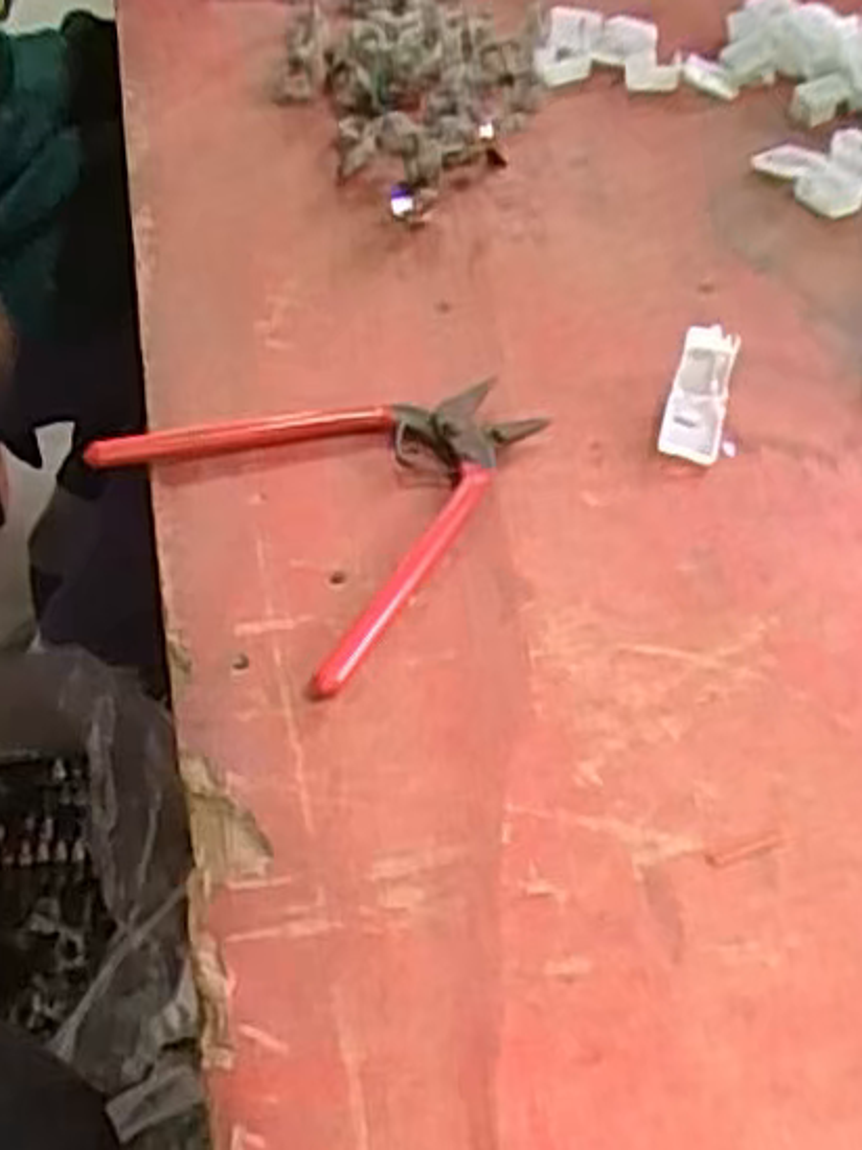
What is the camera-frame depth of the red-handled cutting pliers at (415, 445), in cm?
44.3
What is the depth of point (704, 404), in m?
0.463
